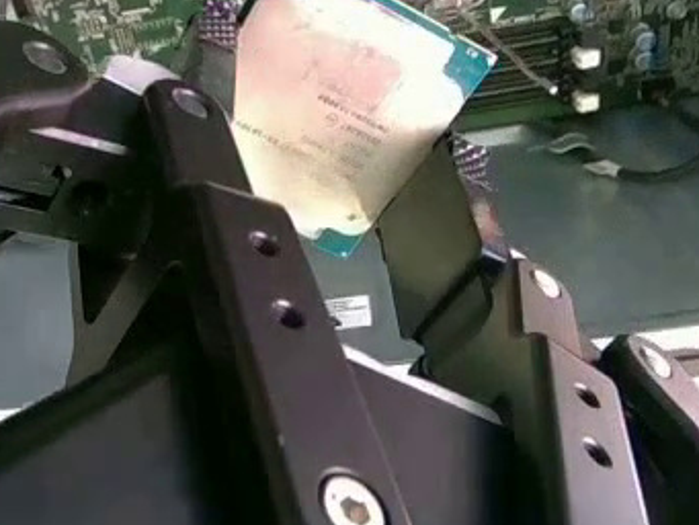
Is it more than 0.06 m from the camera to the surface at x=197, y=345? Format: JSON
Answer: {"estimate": true}
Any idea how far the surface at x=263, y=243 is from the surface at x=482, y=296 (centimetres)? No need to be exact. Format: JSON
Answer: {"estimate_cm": 5}
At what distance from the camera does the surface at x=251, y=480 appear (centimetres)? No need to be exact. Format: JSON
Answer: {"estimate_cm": 7}
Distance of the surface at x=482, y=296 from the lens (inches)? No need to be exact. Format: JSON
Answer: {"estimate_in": 5}
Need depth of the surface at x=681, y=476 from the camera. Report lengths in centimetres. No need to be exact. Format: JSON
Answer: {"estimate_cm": 10}
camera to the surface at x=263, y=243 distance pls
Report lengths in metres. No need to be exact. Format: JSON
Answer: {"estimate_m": 0.09}
